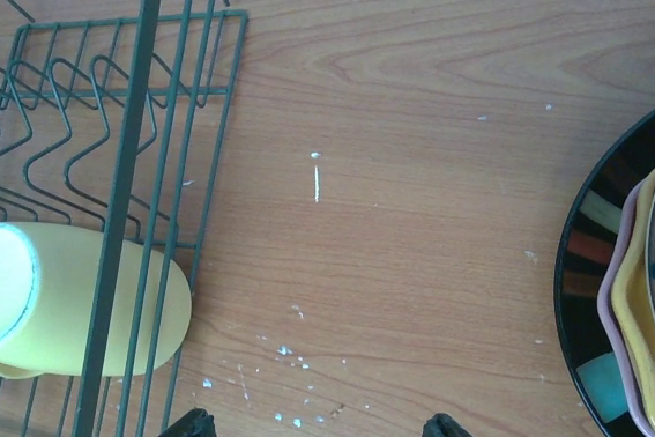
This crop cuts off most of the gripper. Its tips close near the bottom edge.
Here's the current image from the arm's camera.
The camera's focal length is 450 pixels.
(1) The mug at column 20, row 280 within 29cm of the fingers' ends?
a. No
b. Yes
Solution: b.
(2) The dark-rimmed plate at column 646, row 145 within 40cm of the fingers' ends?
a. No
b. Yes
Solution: b.
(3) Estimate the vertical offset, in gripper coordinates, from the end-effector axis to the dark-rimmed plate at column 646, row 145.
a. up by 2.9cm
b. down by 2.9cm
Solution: a.
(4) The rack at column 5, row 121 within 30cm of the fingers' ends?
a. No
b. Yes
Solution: a.
